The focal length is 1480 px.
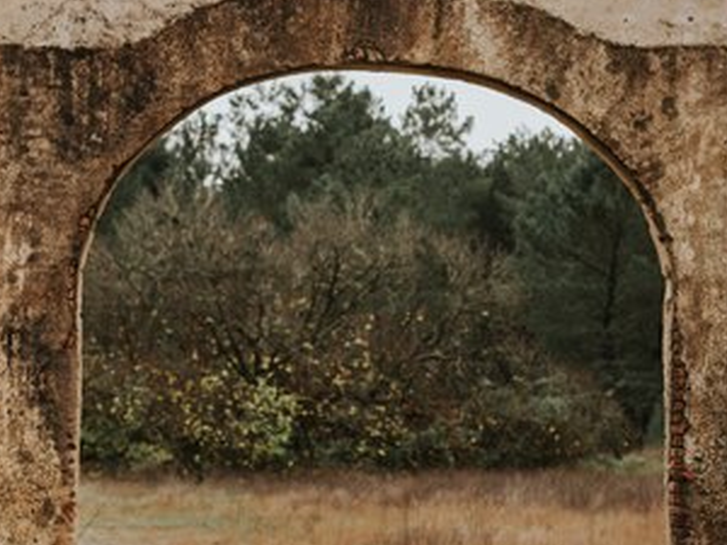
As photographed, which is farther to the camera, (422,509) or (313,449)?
(313,449)

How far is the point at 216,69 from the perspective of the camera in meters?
6.77

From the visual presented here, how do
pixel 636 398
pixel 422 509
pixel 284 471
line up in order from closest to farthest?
pixel 422 509 < pixel 284 471 < pixel 636 398

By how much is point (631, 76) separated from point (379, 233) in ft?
57.7

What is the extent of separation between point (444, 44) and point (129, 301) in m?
17.3

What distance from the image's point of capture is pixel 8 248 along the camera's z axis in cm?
669

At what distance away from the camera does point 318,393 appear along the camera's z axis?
22402 mm

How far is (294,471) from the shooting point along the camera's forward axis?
21532mm

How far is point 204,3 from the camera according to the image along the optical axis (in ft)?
22.2

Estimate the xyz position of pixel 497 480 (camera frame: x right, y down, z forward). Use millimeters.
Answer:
(1864, 2888, 20450)

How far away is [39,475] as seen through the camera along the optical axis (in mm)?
6607

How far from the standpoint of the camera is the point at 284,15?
6.80 metres

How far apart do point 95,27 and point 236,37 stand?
2.10 feet

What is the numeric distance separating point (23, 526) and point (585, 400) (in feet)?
59.7

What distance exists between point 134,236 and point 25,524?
18.0 meters

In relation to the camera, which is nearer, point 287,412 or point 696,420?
point 696,420

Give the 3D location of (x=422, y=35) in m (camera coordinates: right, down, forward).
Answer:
(0.27, -1.08, 6.81)

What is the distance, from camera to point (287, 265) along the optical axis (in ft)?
76.4

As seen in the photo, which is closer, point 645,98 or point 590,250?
point 645,98

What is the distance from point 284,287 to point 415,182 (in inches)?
372

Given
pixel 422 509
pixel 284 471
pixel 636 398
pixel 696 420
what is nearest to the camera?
pixel 696 420

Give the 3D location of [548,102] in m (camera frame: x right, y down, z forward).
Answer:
(0.85, -0.77, 6.79)

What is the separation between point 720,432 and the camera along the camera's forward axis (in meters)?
6.72
